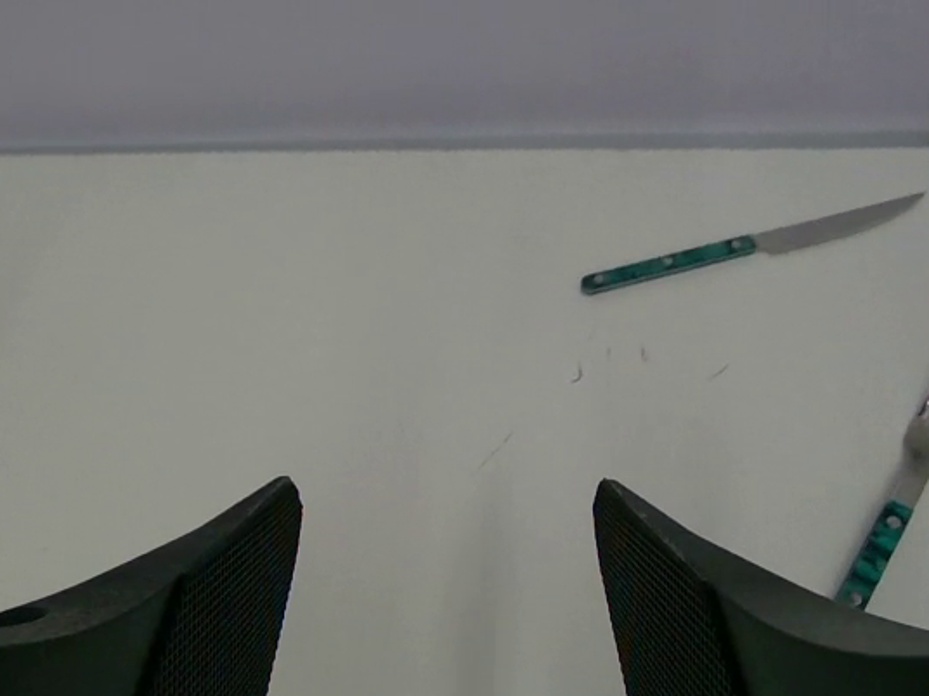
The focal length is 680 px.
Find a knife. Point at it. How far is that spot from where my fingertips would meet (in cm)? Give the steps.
Where the fingertips would meet: at (442, 496), depth ~ 14.9 cm
Knife: at (846, 224), depth ~ 43.7 cm
Forward = object depth - fingertip depth = 43.7 - 14.9 = 28.8 cm
Right of the fingertips ~ 25.7 cm
Down from the fingertips ~ -14.2 cm
Straight-line distance = sqrt(forward**2 + right**2 + down**2) = sqrt(28.8**2 + 25.7**2 + (-14.2)**2) = 41.1 cm
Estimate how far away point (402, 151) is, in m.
0.528
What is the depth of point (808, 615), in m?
0.077
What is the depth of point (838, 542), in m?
0.342
